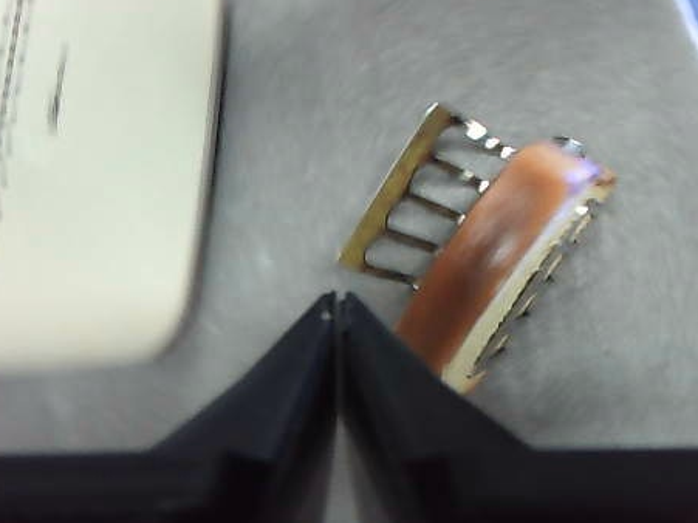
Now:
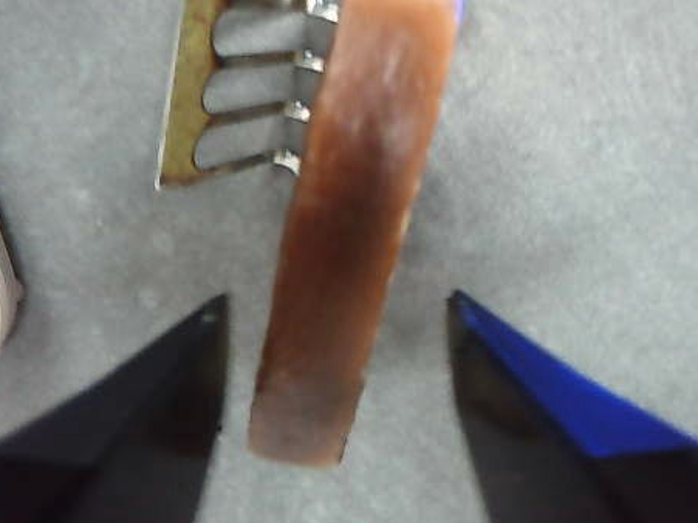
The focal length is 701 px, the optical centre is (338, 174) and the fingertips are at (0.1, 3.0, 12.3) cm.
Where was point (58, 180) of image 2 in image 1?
[255, 245]
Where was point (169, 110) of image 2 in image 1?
[359, 221]
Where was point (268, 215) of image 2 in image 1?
[394, 323]
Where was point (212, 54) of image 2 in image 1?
[406, 189]
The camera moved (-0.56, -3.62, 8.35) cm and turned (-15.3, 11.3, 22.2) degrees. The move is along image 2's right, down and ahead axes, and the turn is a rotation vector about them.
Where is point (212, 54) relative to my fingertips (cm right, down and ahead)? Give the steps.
In image 1: (406, 189)
Lens distortion: small
Without the rotation = (406, 189) rotated by (15.3, -11.3, -22.2) degrees = (233, 2)
Parallax in y = 2 - 54 = -52 px
Pixels from centre = 2 - 174 = -172 px
Depth = (focal length * move down - pixels from centre * move ahead) / parallax = (701 * (-3.62) - (-172) * 8.35) / (-52) = (-2537.62 - (-1436.2)) / (-52) = -1101.42 / (-52) = 21.2 cm
Right of the camera = (x - centre x) * depth / focal length = (212 - 338) * 21.2 / 701 = -3.8 cm
Down from the camera = (y - centre y) * depth / focal length = (54 - 174) * 21.2 / 701 = -3.6 cm
Offset = (right, down, depth) - fingertips = (-3.8, -3.6, 21.2) - (0.1, 3.0, 12.3) = (-3.9, -6.6, 8.9) cm
Would closing now pinch that exact spot? no
